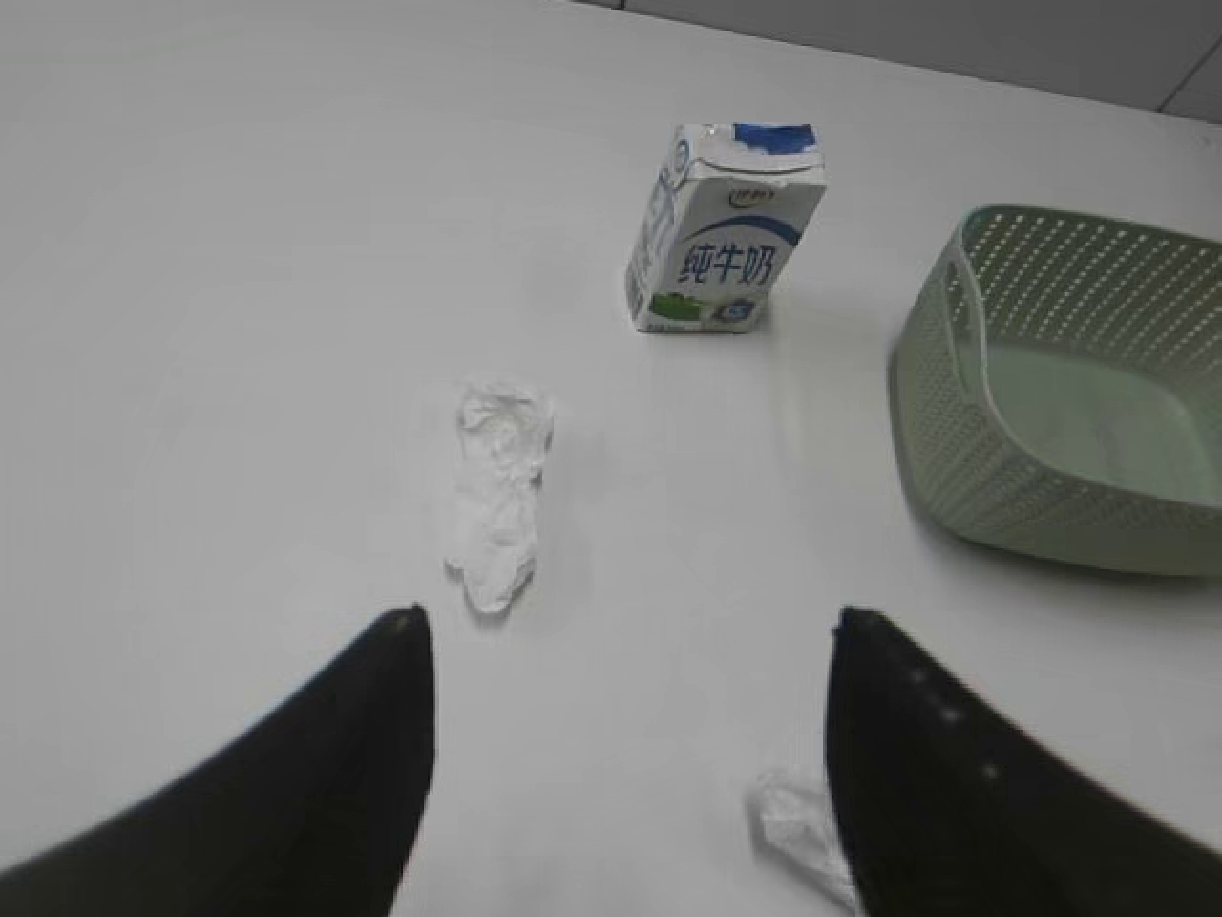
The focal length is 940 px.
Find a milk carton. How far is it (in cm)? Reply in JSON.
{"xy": [736, 195], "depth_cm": 41.1}
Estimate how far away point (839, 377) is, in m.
0.48
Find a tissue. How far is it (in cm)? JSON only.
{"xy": [506, 415], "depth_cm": 40.3}
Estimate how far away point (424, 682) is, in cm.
11.1
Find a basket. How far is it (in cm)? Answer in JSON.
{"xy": [1058, 358], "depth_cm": 52.1}
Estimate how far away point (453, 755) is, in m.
0.35
